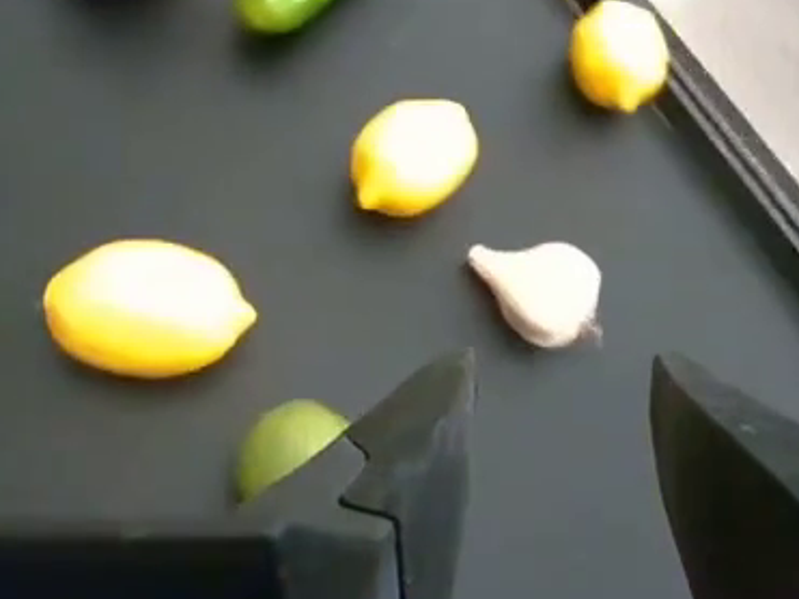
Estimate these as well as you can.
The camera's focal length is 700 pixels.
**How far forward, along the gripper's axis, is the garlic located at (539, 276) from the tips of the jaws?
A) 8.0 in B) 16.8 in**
A

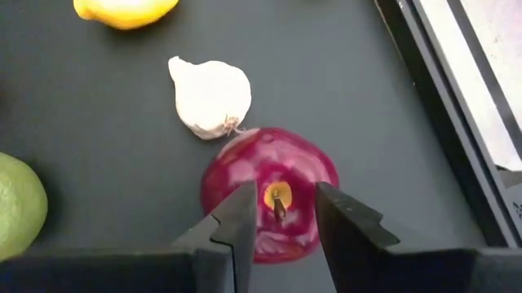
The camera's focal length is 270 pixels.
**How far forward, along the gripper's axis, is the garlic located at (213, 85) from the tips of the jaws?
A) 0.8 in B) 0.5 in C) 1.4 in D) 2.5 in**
D

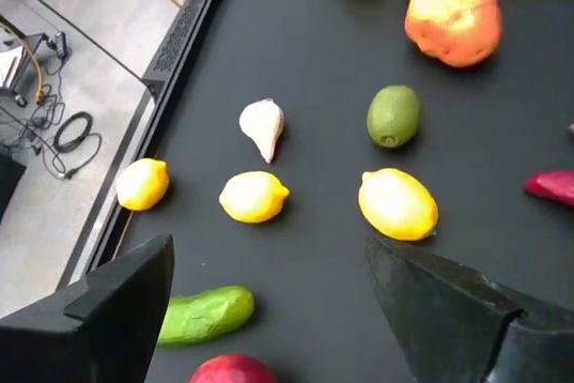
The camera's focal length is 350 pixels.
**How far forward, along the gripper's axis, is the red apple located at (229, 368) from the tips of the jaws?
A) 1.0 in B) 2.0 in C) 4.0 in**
C

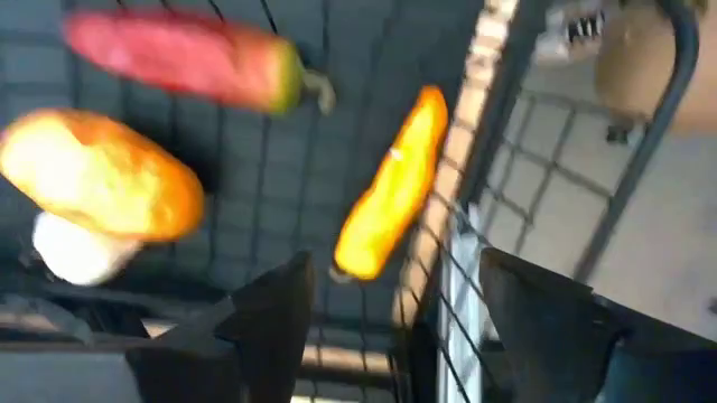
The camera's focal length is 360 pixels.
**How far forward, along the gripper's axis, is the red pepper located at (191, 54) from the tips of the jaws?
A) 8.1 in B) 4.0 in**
B

